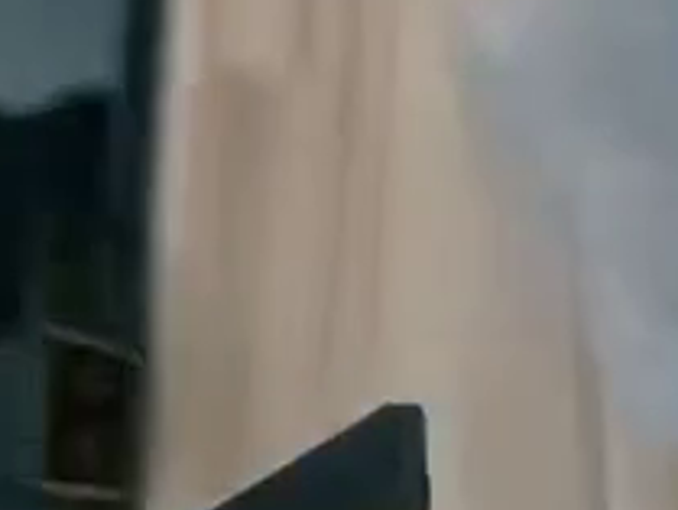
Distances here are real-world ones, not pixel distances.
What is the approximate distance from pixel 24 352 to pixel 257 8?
0.472ft

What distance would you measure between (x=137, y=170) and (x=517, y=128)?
0.432ft

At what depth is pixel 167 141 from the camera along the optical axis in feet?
1.24

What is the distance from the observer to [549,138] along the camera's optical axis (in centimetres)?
32.3

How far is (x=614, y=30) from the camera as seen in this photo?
12.76 inches

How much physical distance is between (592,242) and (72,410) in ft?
0.51

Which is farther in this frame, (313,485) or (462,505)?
(462,505)

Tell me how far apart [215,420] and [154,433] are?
0.066 feet

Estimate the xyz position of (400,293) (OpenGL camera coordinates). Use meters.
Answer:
(0.020, -0.012, -0.327)

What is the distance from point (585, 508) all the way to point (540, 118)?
0.12 metres

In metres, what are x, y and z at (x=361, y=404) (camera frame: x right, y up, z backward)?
(0.008, -0.045, -0.322)

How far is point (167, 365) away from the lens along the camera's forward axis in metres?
0.35

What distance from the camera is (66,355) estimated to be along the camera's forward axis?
315 millimetres

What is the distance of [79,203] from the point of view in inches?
14.52

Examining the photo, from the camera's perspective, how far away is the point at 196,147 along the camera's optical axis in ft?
1.22

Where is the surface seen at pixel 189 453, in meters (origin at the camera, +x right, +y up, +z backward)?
(-0.044, -0.061, -0.339)

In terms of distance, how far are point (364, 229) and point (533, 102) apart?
0.219 feet

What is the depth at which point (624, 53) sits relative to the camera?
0.32 metres

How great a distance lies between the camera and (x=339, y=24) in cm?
36.5
